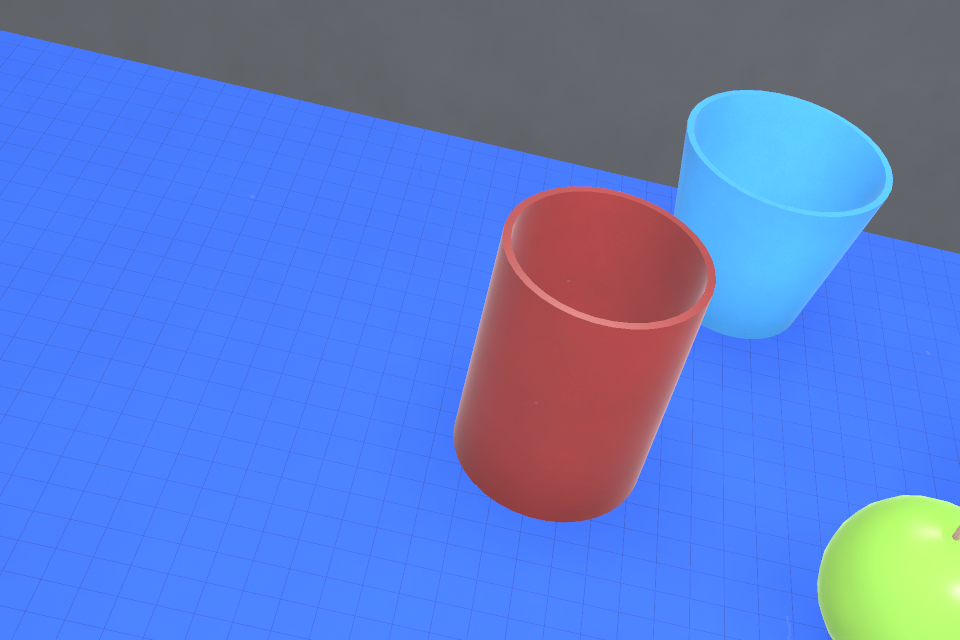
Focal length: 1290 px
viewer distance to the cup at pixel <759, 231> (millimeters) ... 529
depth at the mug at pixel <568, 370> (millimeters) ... 432
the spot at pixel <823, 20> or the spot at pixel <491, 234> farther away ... spot at pixel <823, 20>
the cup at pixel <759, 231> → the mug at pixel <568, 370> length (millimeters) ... 139
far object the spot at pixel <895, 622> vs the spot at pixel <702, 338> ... spot at pixel <702, 338>
